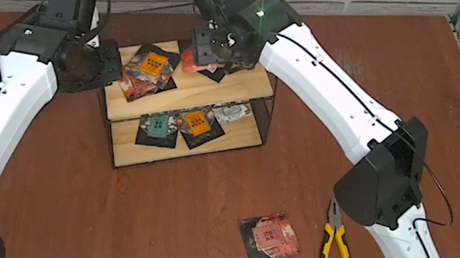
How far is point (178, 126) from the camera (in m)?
1.011
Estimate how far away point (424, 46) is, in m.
1.192
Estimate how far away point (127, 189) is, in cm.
95.0
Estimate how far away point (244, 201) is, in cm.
94.4
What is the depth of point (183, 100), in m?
0.879
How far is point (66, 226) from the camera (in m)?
0.911
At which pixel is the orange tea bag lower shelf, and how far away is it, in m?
(198, 128), 1.005 m
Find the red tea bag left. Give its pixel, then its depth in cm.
(133, 88), 88.3 cm
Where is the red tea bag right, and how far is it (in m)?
(269, 237), 0.884 m
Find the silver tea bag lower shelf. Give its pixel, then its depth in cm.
(225, 113), 102.9 cm
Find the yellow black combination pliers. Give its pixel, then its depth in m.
(335, 229), 0.890 m
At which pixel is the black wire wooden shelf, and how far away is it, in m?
(164, 104), 0.878 m
